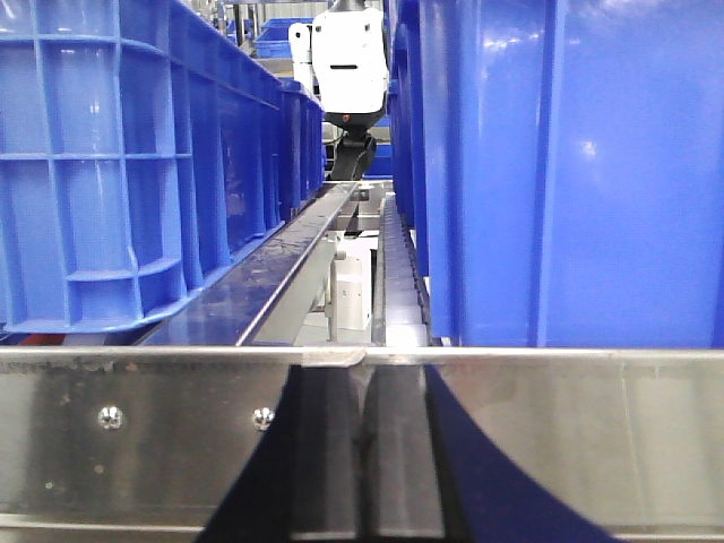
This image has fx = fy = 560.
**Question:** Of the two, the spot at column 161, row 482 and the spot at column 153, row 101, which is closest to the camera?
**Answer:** the spot at column 161, row 482

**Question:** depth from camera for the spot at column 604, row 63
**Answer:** roughly 18.6 centimeters

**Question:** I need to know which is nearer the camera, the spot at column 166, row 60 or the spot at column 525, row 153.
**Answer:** the spot at column 525, row 153

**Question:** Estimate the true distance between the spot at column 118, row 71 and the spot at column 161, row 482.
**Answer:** roughly 17.0 centimeters

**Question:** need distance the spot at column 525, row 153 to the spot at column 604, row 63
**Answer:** roughly 3.8 centimeters

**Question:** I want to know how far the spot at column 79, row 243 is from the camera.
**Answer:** roughly 25.0 centimeters

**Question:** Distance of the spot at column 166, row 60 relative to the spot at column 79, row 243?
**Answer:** roughly 10.0 centimeters

